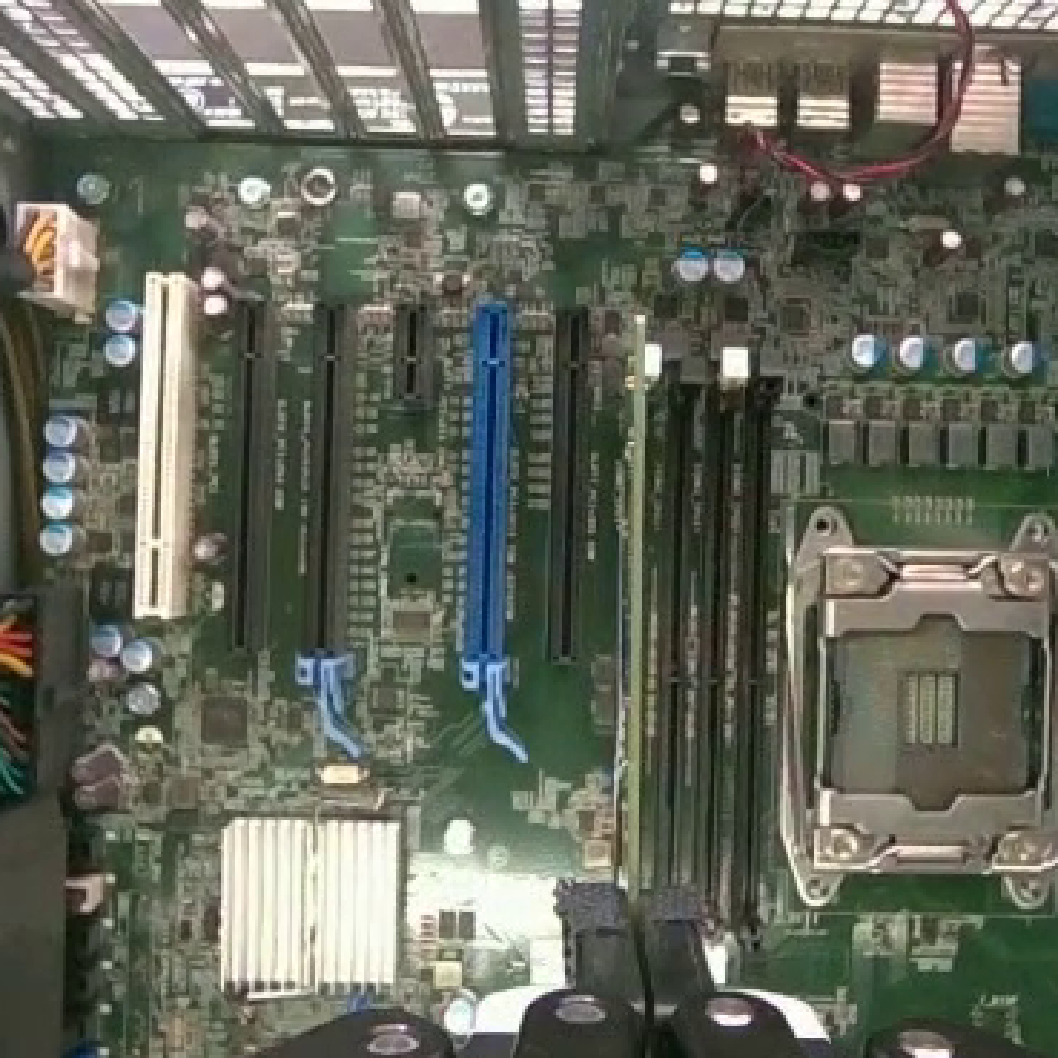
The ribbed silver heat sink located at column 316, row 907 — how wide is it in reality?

4.5 centimetres

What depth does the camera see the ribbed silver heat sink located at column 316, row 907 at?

28.4 centimetres

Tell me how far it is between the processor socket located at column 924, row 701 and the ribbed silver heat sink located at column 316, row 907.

16.5 centimetres

